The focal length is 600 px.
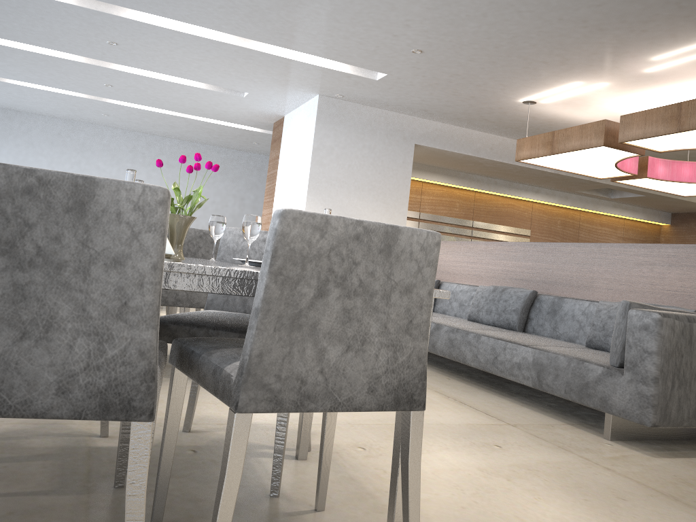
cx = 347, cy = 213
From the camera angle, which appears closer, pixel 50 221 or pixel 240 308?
pixel 50 221

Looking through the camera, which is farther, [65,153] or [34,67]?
[65,153]

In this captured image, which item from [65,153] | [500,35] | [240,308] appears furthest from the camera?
[65,153]

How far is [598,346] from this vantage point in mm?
3494

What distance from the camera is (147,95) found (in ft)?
24.8

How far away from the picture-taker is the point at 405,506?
1.26 meters

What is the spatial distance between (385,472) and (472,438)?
69 cm

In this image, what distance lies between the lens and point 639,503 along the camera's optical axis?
198cm

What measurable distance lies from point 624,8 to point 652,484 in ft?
9.55

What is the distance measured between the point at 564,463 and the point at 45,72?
6.92m

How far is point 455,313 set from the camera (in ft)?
16.6

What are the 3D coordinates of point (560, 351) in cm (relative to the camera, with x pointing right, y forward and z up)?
(113, 320, -73)

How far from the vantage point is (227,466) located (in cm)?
107

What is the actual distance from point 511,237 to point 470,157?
2177 millimetres

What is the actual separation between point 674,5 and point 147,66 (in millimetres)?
4879

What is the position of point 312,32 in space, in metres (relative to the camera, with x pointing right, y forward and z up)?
(-0.28, 4.87, 1.46)

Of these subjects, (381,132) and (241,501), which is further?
(381,132)

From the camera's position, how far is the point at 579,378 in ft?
9.63

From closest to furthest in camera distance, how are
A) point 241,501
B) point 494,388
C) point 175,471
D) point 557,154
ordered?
point 241,501, point 175,471, point 494,388, point 557,154

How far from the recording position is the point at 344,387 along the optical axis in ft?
3.87

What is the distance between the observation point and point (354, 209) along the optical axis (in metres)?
6.75

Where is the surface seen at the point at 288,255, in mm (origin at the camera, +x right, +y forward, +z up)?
(-110, 1110, -78)

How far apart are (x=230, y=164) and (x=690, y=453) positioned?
906 centimetres
